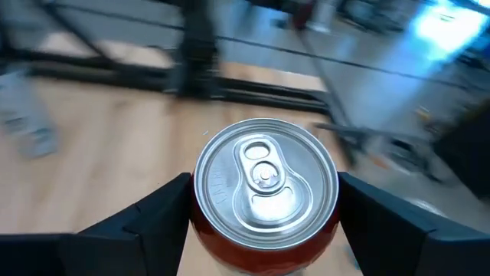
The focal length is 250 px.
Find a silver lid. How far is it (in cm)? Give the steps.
Location: (266, 181)
Edges: (194, 184), (338, 184)
Size in pixels = 338 - 194 = 144 px
True size ≈ 5.4 cm
Distance = focal length · true size / size in pixels = 250 · 5.4 / 144 = 9.4 cm
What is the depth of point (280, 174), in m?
0.10
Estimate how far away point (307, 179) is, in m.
0.10
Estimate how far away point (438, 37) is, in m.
3.79
